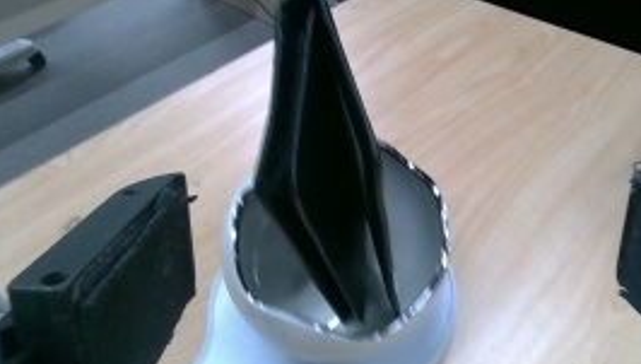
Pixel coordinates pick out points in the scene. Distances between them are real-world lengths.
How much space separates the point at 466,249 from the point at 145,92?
1370mm

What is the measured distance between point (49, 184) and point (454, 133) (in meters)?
0.375

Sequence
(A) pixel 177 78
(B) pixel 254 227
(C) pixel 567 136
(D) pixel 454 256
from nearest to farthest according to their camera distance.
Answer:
1. (B) pixel 254 227
2. (D) pixel 454 256
3. (C) pixel 567 136
4. (A) pixel 177 78

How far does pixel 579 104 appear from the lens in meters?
0.478

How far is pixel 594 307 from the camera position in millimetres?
338

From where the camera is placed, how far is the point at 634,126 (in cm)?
44.8

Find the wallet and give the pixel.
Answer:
[321, 157]

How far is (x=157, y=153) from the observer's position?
505 mm

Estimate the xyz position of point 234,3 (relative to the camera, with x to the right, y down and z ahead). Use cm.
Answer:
(-29.4, -61.9, 181.6)

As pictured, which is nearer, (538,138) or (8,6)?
(538,138)

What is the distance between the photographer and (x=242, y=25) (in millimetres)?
1768

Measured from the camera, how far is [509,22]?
590mm

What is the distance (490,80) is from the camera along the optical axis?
1.707 feet

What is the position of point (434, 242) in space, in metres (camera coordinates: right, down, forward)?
(0.069, 0.036, 0.312)

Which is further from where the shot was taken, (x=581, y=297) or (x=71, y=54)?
(x=71, y=54)

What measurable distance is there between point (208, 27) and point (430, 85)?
1421mm

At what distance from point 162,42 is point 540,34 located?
4.760 feet

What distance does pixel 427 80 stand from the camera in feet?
1.749
